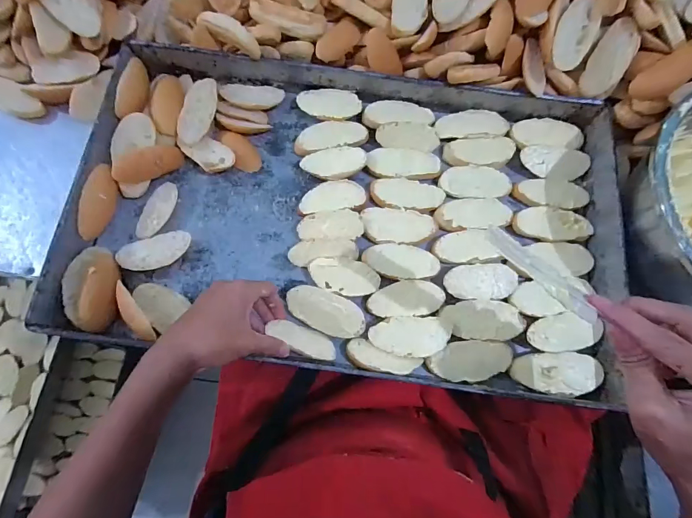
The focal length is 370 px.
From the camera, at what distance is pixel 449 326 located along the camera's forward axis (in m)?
0.406

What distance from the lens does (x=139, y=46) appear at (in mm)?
458

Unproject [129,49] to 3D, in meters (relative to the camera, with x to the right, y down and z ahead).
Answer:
(-0.271, -0.262, 0.459)

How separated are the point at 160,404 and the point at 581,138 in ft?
1.820

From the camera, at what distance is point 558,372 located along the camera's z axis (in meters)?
0.398

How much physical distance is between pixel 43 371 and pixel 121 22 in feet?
2.337

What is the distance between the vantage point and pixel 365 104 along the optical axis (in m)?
0.485

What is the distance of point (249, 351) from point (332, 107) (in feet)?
1.065

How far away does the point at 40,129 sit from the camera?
48.2 centimetres

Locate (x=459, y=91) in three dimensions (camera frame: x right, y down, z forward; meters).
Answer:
(0.142, -0.210, 0.460)

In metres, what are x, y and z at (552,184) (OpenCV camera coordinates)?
(0.261, -0.094, 0.462)

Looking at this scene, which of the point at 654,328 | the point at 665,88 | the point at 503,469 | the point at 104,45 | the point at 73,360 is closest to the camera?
the point at 654,328

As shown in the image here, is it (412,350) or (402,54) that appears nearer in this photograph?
(412,350)

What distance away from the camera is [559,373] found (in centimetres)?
39.8

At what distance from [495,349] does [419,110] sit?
12.45 inches

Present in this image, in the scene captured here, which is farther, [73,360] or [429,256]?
[73,360]

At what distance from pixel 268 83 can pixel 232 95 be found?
0.164ft

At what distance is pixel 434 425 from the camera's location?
410 millimetres

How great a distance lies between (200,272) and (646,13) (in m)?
0.593

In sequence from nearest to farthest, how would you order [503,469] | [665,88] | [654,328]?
[654,328] < [503,469] < [665,88]

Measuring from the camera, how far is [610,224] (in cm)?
42.0

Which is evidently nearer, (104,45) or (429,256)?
(429,256)

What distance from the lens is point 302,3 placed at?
448 millimetres
